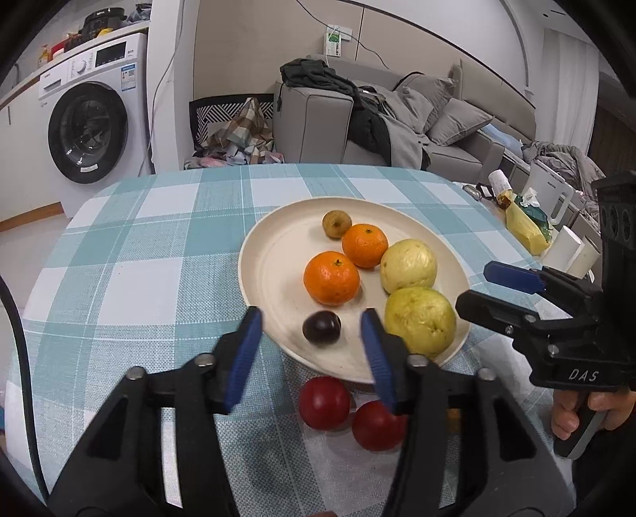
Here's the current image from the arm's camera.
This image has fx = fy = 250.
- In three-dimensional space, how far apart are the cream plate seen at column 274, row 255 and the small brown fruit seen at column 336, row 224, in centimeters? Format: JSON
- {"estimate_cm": 6.4}
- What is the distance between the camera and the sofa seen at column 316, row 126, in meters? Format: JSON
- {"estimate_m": 0.792}
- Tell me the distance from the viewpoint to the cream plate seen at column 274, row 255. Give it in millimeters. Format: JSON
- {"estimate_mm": 210}
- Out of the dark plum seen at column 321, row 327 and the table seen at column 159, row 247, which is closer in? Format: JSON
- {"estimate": "dark plum"}
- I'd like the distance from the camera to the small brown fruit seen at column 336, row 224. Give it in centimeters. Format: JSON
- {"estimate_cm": 22.8}
